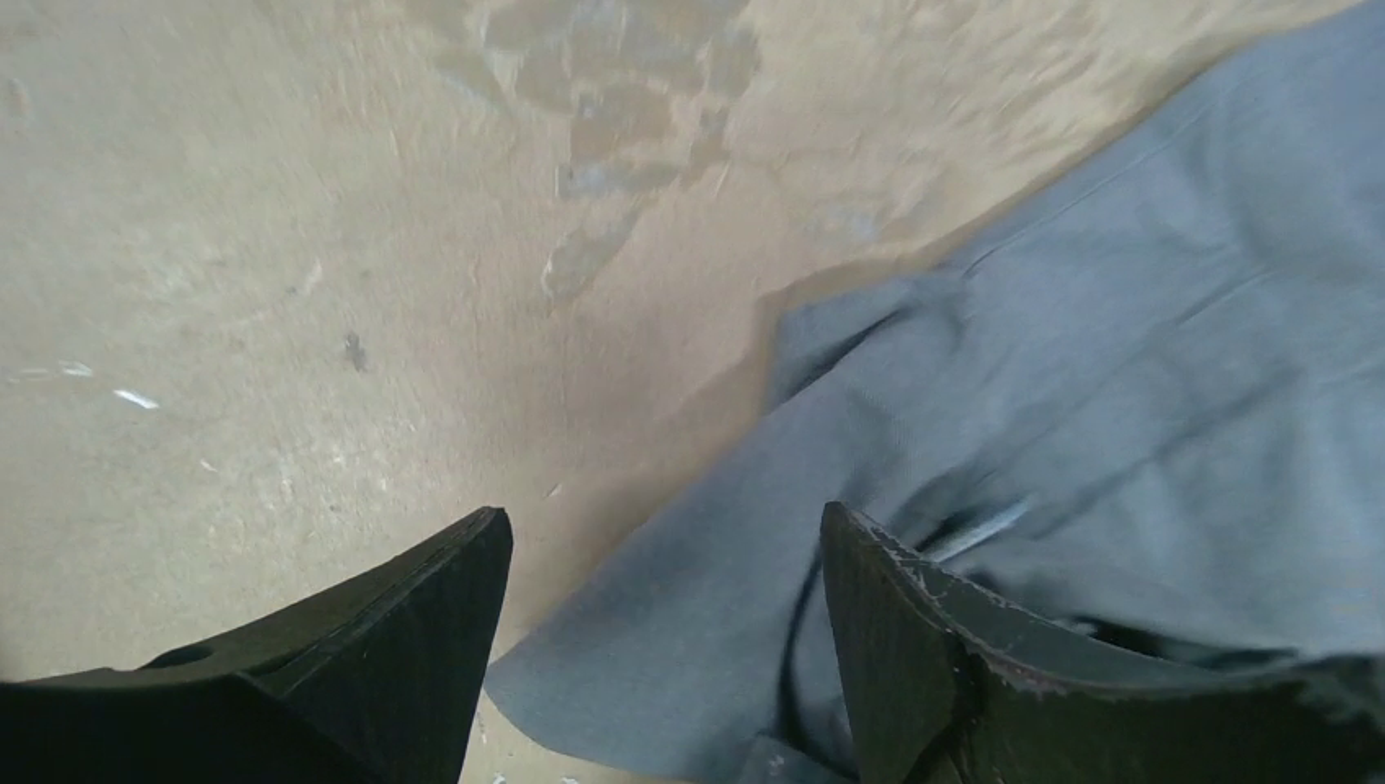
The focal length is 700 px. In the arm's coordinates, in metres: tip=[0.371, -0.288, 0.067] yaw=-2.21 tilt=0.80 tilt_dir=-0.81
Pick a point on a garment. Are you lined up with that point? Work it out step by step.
Garment: at (1117, 376)
Going straight down, the gripper lands at: (643, 479)
Error right in the picture ~ 0.149 m
Error up in the picture ~ 0.030 m
Picture right, in the arm's axes = (cos(yaw), sin(yaw)) = (cos(-2.21), sin(-2.21)) = (-0.597, -0.803)
Picture up, in the arm's axes = (-sin(yaw), cos(yaw)) = (0.803, -0.597)
Move = error right * picture right + error up * picture up = 0.149 * (-0.597, -0.803) + 0.030 * (0.803, -0.597) = (-0.065, -0.138) m
Goal = tip + move = (0.371, -0.288) + (-0.065, -0.138) = (0.306, -0.426) m
Length of the move = sqrt((-0.065)**2 + (-0.138)**2) = 0.153 m
Lined up (within 0.02 m)? 0.153 >= 0.02, so no
